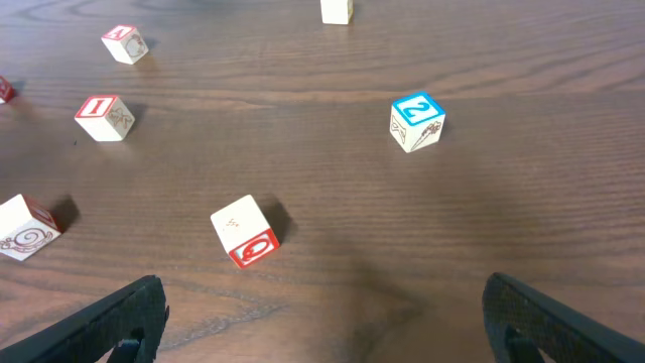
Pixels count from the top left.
Tell me if the tool tip is pointed at the white cube located at (417, 117) with no more than 3 cm of miss. Answer yes or no.
Answer:
No.
Tell me if the tool tip is pointed at the block located at (243, 228) with no more than 4 cm of miss. Answer yes or no.
Answer:
No.
How far would the fingers have to move in a straight line to touch the swirl drawing located at (30, 240)? (in centimeters) A rough figure will do.
Answer:
25
Distance from the jaw tips to the white cube located at (417, 117) along the approach axis? (in centimeters) A rough figure will do.
Answer:
16
If the gripper moves 23 cm in the direction it points, is it still short of the block located at (243, 228), or not? Answer yes or no.
Answer:
No.
